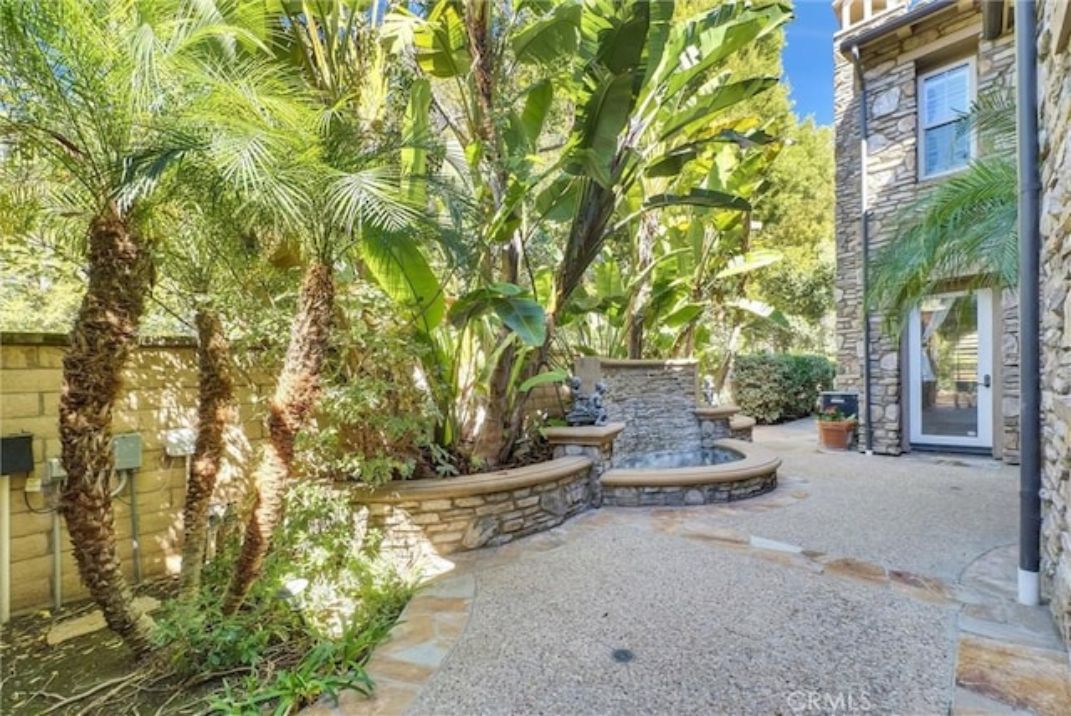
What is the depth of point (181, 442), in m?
3.572
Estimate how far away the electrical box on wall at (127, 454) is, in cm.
336.1
